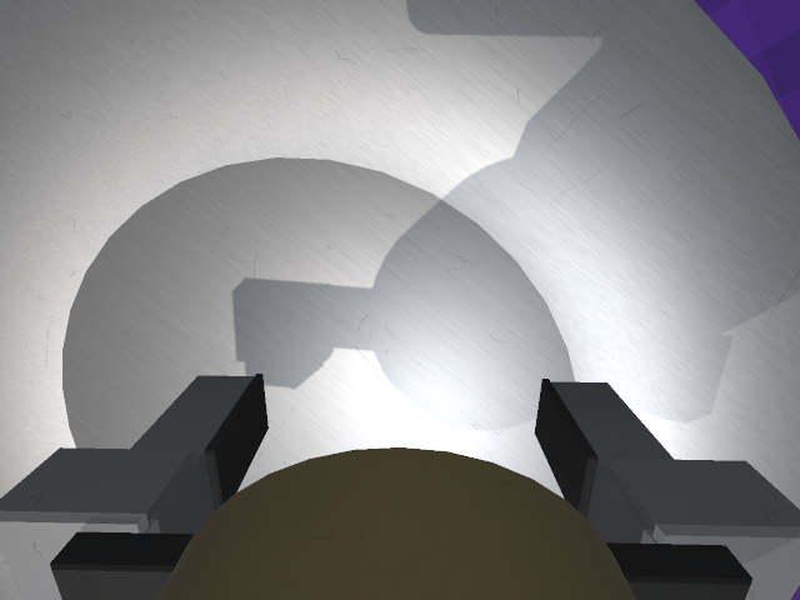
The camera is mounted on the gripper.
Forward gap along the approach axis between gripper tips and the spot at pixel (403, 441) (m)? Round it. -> 0.01 m
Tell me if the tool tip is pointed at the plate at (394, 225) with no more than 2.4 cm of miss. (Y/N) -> N
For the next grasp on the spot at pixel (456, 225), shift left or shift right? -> right
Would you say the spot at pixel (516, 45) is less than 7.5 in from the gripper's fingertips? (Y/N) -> Y
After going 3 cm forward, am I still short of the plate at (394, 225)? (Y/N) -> N
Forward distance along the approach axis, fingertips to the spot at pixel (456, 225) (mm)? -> 13 mm
